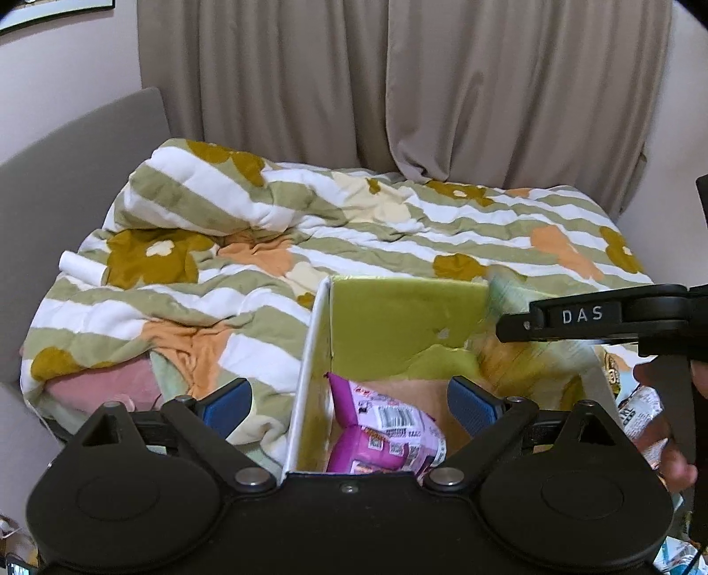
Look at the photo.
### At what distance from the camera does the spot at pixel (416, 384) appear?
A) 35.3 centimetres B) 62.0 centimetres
A)

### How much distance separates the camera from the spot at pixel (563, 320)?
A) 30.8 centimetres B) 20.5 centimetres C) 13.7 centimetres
C)

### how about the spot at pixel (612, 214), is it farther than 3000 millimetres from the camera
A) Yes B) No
B)

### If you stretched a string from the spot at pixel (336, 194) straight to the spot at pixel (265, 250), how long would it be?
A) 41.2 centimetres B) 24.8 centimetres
B)

